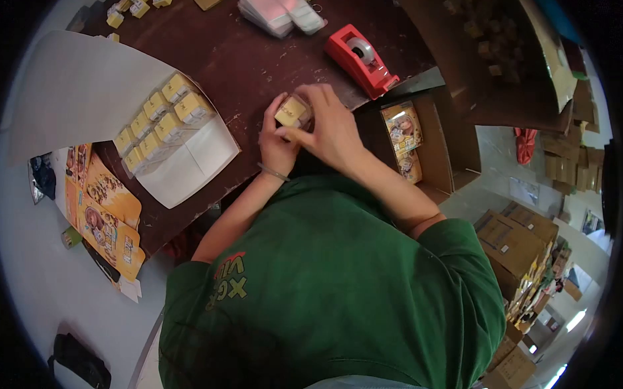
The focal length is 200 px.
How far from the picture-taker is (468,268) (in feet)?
0.580

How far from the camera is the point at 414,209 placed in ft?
1.034

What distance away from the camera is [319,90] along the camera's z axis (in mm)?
263

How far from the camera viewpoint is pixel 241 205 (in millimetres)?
352

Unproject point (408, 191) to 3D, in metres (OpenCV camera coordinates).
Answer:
(0.163, -0.004, 0.316)

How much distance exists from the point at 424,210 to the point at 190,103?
0.437m

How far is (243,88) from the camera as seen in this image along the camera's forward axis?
1.145 feet

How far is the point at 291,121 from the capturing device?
30.3cm

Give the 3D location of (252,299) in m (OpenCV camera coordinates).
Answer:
(-0.058, 0.105, 0.178)

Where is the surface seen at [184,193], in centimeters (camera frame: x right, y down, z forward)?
(-26.0, -0.1, 36.1)

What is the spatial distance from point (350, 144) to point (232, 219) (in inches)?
9.44

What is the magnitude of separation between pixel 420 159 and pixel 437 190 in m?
0.161

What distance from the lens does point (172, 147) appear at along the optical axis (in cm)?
33.0

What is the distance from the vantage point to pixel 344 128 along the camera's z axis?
27.3 centimetres

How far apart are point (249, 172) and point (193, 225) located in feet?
2.640

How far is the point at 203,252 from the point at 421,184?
0.885m

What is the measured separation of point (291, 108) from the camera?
300 millimetres
